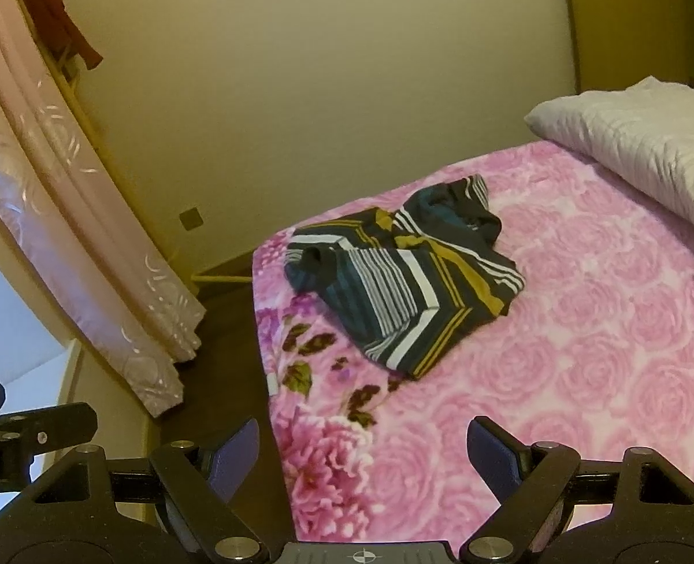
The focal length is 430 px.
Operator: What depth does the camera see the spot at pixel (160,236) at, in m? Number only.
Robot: 1.85
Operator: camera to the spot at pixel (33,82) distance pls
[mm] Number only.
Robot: 1037
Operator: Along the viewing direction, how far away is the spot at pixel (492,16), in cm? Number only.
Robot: 158
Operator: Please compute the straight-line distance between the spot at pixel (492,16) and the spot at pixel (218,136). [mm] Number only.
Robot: 1317
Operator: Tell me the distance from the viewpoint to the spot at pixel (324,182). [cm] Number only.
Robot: 195
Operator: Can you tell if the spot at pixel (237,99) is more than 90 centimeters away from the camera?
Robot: Yes.
